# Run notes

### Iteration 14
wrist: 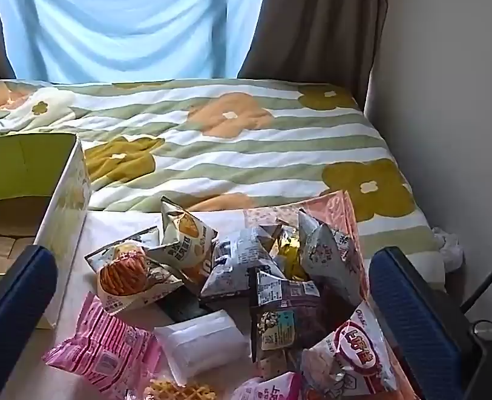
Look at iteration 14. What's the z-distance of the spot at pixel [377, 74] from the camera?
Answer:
Approx. 1.39 meters.
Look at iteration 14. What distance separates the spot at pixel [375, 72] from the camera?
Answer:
Approx. 1.40 meters.

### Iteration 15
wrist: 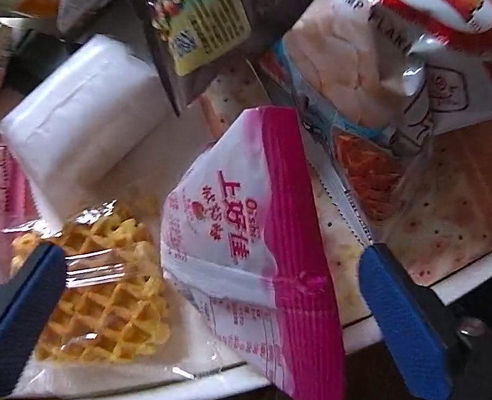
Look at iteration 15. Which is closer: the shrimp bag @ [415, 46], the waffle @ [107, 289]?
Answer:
The shrimp bag.
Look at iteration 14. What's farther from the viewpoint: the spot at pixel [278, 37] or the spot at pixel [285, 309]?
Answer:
The spot at pixel [278, 37].
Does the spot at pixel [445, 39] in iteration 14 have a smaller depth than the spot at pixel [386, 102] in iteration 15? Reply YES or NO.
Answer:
NO.
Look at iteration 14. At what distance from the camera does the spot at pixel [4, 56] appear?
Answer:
Approx. 1.38 meters.
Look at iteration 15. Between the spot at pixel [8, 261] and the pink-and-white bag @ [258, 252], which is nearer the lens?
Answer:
The pink-and-white bag @ [258, 252].
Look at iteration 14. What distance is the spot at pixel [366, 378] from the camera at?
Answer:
Approx. 0.34 meters.
